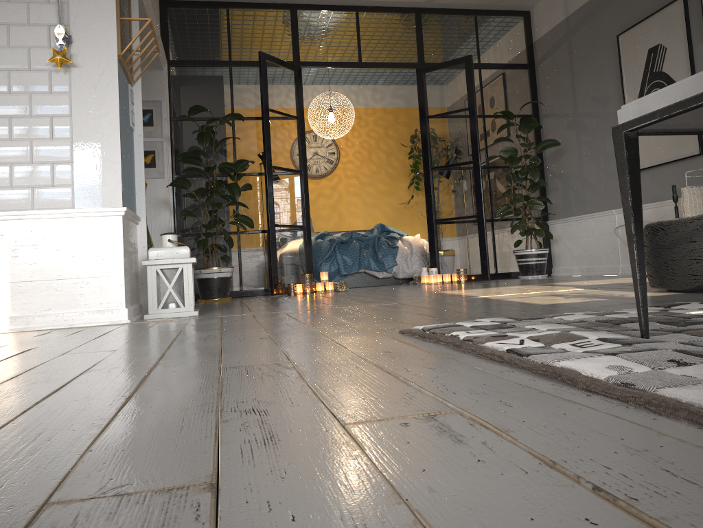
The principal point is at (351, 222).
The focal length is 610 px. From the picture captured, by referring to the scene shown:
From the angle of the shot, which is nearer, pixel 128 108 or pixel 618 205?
pixel 128 108

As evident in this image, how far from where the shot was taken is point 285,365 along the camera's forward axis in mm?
1340

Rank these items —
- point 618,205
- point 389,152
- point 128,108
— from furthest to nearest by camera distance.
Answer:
point 389,152 > point 618,205 > point 128,108

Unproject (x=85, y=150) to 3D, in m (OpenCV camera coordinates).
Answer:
(-1.37, -0.37, 3.12)

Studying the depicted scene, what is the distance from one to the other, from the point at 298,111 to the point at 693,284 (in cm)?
429

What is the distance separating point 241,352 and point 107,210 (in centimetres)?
183

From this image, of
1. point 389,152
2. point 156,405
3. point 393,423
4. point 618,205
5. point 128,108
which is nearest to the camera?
point 393,423

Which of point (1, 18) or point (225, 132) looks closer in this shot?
point (1, 18)

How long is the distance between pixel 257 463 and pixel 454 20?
6.66 m

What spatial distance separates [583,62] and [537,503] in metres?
6.12

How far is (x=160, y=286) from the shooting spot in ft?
11.1

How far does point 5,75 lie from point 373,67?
4.02m

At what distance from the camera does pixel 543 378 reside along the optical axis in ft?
3.32

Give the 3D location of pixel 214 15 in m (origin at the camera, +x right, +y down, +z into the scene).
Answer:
(-1.39, -2.10, 6.16)

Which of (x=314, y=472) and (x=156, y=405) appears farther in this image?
(x=156, y=405)

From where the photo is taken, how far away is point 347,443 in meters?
0.70

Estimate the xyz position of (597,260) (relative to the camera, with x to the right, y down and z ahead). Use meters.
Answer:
(2.38, 0.37, 5.87)

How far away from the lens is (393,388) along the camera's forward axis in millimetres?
1010

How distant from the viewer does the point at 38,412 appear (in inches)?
39.0

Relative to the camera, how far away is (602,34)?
5.64m

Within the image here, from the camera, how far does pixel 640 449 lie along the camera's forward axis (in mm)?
604

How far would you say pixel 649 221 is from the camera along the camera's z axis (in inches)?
185

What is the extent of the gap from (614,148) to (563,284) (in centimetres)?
321
